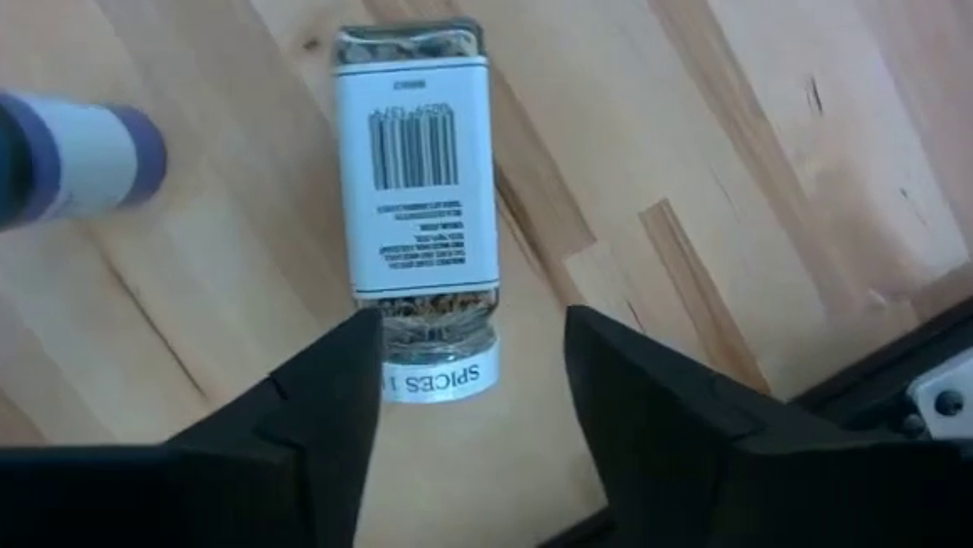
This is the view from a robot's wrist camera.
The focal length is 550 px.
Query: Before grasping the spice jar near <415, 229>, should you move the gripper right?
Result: no
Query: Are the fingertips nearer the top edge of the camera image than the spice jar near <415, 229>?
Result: No.
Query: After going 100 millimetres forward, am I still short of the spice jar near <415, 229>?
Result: no
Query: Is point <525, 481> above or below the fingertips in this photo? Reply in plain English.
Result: Point <525, 481> appears below the fingertips in the photo.
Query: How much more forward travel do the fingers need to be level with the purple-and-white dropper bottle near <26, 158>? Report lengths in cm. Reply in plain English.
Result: The gripper's remaining advance to be level with the purple-and-white dropper bottle near <26, 158> is 2.4 centimetres.
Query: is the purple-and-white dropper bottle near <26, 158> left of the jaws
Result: yes
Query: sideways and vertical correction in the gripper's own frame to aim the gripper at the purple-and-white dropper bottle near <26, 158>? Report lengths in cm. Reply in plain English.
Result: The in-plane displacement from the gripper axis to the purple-and-white dropper bottle near <26, 158> amounts to 10.2 centimetres left and 3.0 centimetres up.
